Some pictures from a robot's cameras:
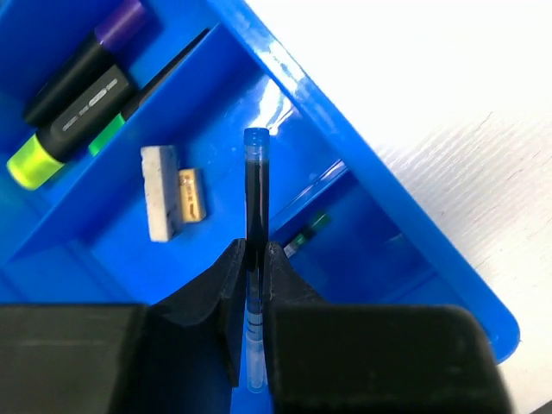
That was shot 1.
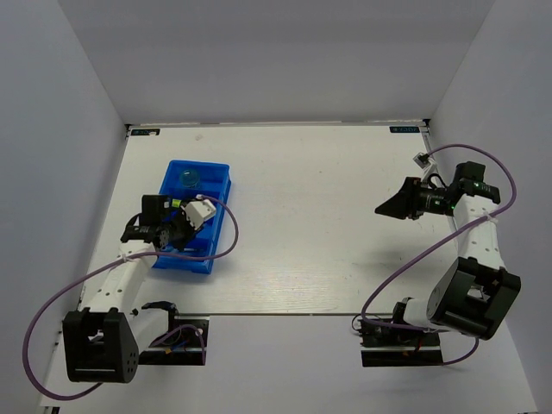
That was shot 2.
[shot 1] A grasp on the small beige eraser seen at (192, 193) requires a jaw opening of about 0.014 m.
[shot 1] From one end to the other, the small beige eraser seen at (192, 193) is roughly 0.033 m.
